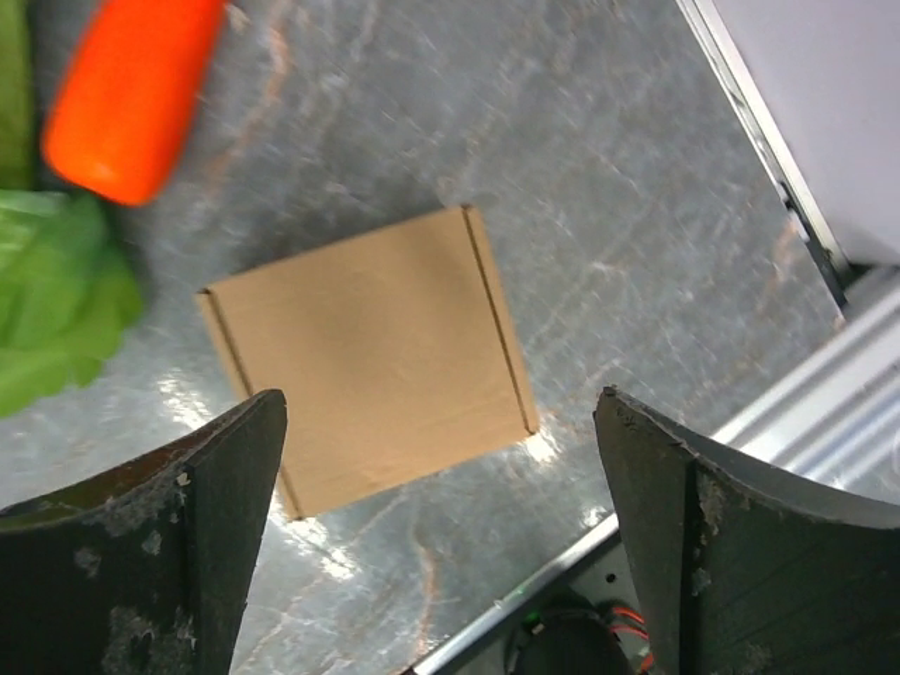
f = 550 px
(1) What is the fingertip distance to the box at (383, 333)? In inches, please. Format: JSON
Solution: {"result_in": 3.0}
